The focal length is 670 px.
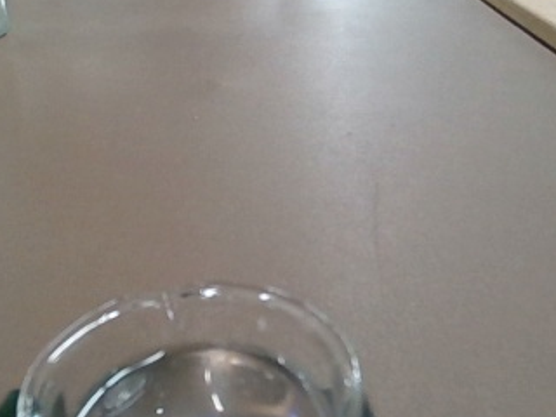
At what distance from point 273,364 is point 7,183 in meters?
0.173

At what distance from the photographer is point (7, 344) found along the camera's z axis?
0.639ft

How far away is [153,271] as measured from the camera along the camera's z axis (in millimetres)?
228

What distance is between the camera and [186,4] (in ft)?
2.076

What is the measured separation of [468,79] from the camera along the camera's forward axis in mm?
410

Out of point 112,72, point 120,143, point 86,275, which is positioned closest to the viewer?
point 86,275

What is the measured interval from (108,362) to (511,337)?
113 mm

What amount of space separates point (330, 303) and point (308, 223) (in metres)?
0.050

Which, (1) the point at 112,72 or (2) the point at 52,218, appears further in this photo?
(1) the point at 112,72

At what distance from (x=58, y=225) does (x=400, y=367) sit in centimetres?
14.2

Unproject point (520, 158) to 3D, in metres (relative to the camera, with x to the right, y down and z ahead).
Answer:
(0.108, -0.022, 0.306)

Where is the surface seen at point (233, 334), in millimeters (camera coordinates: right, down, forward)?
(-12, 34, 184)

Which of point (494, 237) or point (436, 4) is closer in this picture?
point (494, 237)

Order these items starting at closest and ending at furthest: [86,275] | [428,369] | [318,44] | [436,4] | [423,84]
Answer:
[428,369] → [86,275] → [423,84] → [318,44] → [436,4]

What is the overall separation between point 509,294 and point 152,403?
11.8 centimetres

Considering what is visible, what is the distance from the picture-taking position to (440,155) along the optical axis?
311 mm

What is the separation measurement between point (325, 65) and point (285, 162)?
0.520ft

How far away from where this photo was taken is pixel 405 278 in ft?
0.736

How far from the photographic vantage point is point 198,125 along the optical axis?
34.7cm

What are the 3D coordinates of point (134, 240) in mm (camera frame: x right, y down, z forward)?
(-53, 12, 247)

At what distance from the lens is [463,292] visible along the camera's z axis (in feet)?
0.713

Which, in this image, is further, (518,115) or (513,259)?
(518,115)

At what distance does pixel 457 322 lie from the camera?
0.204m
